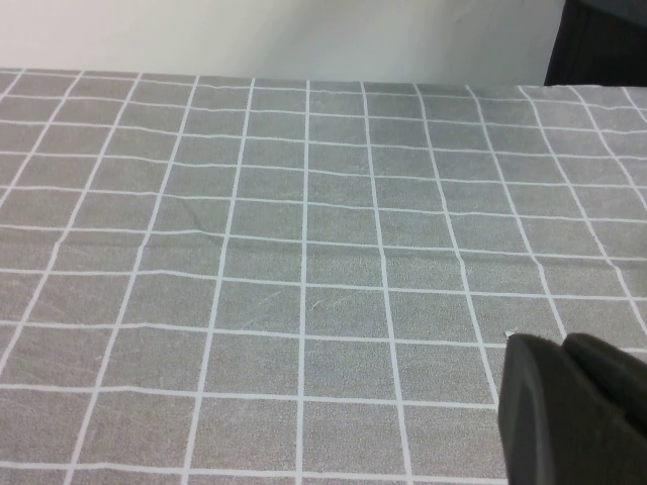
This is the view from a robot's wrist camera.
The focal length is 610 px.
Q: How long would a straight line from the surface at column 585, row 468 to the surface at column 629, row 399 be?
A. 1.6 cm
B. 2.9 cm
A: B. 2.9 cm
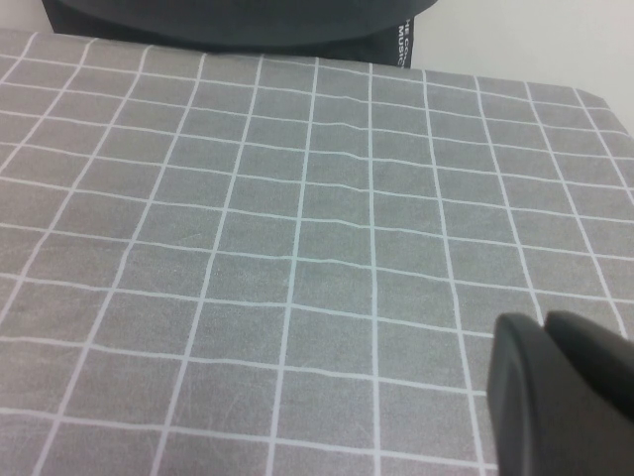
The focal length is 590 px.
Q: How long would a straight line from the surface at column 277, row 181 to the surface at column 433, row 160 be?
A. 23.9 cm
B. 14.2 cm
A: B. 14.2 cm
